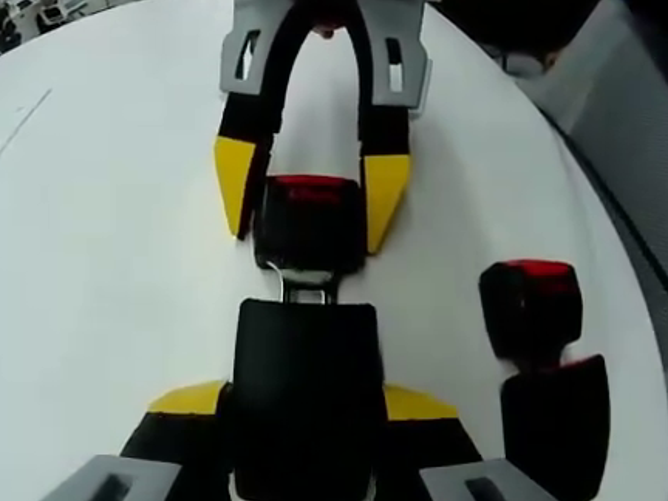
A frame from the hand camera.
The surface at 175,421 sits 76 millimeters from the camera.
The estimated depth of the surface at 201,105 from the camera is 226 millimeters.
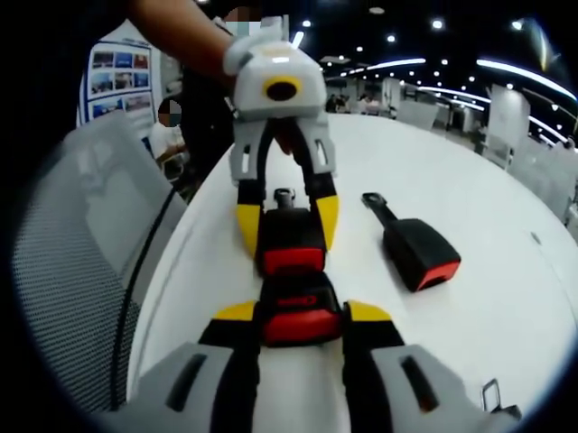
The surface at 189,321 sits 115 millimeters from the camera.
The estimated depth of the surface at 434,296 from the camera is 120 millimeters.
